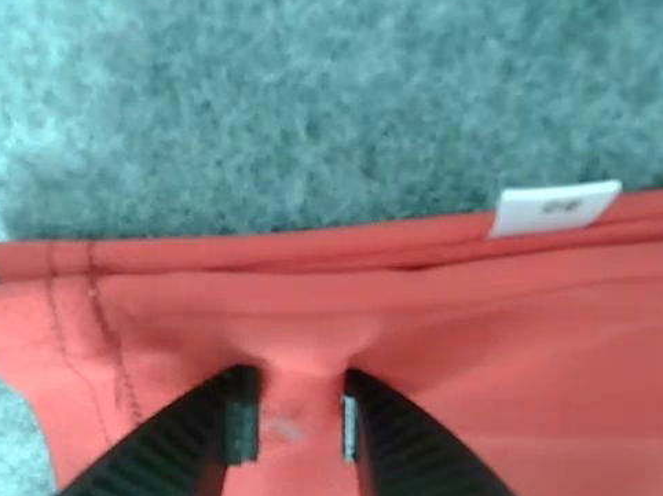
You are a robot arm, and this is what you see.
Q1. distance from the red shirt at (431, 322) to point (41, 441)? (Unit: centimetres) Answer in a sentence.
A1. They're about 9.0 cm apart.

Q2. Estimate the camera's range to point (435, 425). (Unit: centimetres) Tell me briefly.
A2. Depth: 10.7 cm.

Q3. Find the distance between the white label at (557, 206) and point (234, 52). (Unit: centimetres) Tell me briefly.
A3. Best guess: 6.0 cm.

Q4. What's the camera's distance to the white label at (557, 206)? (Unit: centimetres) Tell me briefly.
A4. About 11.0 cm.

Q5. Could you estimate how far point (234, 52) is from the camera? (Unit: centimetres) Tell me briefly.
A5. 10.0 cm.

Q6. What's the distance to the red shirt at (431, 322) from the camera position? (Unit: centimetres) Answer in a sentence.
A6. The camera is 11.8 cm from the red shirt at (431, 322).

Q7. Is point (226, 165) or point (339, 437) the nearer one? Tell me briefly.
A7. point (226, 165)

